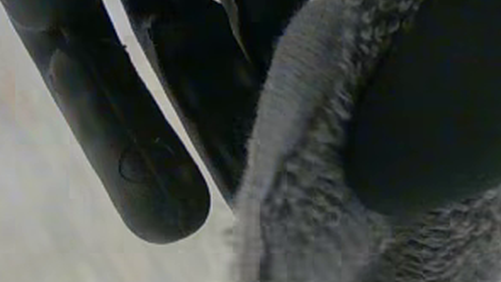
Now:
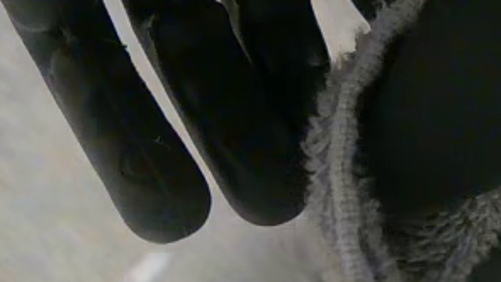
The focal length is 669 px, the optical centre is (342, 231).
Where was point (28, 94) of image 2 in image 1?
out of view
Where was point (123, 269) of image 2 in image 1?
out of view
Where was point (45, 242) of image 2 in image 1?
out of view
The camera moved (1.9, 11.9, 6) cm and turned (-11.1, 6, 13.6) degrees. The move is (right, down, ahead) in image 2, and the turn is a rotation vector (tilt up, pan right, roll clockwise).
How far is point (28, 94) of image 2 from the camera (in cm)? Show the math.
In image 1: out of view, so can't triangulate
Depth by eye ≈ 56.0 cm
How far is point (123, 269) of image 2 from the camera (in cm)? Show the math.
In image 1: out of view, so can't triangulate
Depth by eye ≈ 61.6 cm
